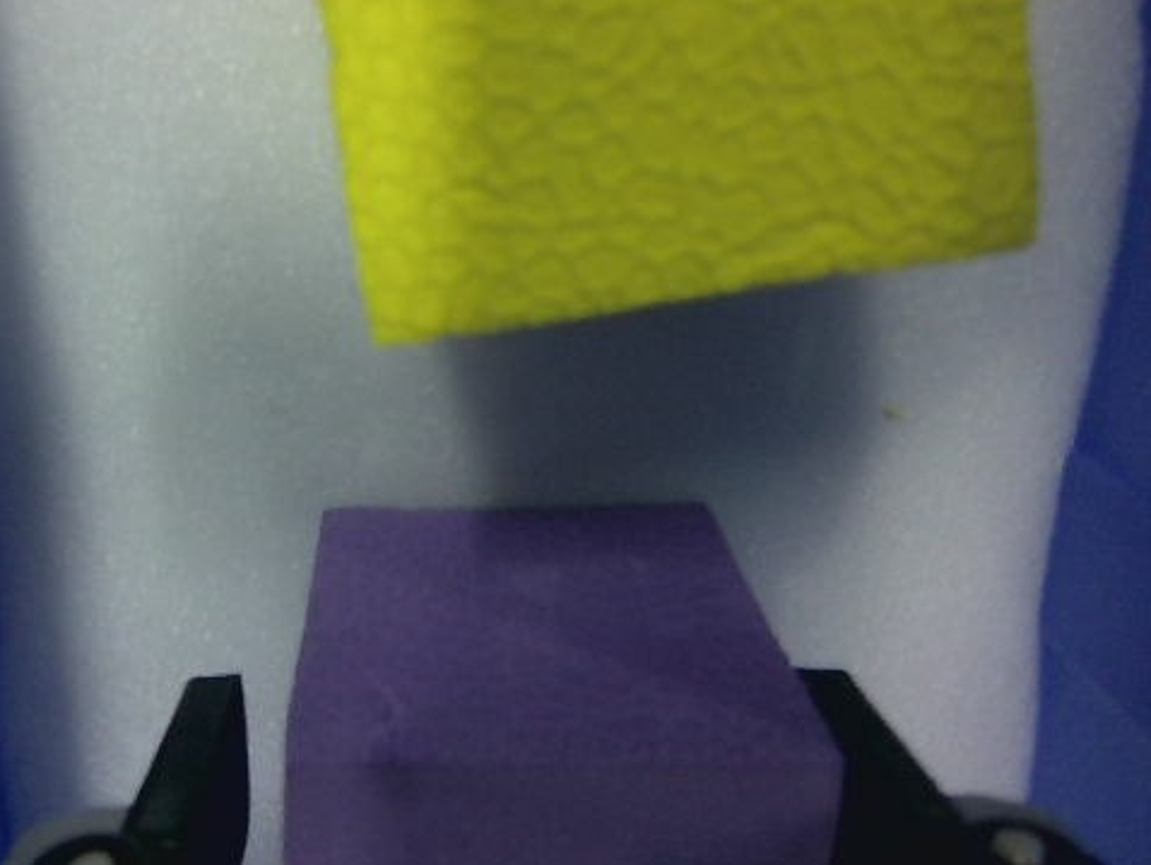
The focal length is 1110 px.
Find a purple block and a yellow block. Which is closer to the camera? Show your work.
Purple block: pixel (552, 707), depth ≈ 12.1 cm
Yellow block: pixel (660, 30), depth ≈ 9.2 cm
Depths: 9.2 < 12.1
Closer: yellow block
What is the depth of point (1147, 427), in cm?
15.3
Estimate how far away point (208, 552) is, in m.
0.173
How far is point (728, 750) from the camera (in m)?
0.115
